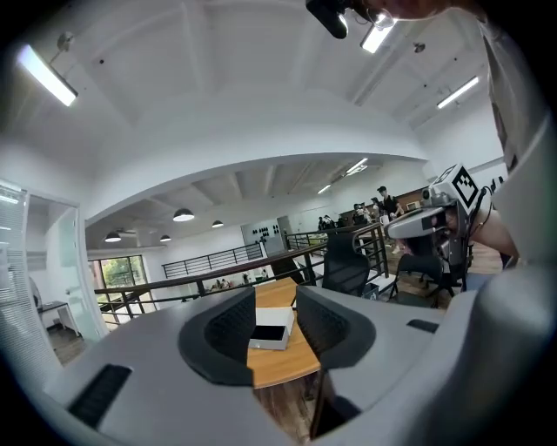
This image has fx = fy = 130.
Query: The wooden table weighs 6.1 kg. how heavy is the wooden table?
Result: The wooden table weighs 6.1 kg.
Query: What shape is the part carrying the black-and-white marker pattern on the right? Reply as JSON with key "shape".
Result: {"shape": "cube"}
Query: Farther one, the spot at pixel (232, 239) or the spot at (271, 327)?
Result: My answer is the spot at pixel (232, 239).
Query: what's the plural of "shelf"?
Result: Shelves
Query: please estimate depth for the spot at pixel (191, 123)
In cm, please.
Result: The camera is 138 cm from the spot at pixel (191, 123).
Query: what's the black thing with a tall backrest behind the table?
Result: An office chair
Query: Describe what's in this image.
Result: A gripper with black fingers points at a white boxy item on a wooden table in a bright, white-walled office with railings, while someone at the right holds a device with a black-and-white marker on it.
Query: Compared with the spot at pixel (291, 103), is the spot at pixel (191, 155) closer to the camera? Yes or no?
Result: Yes.
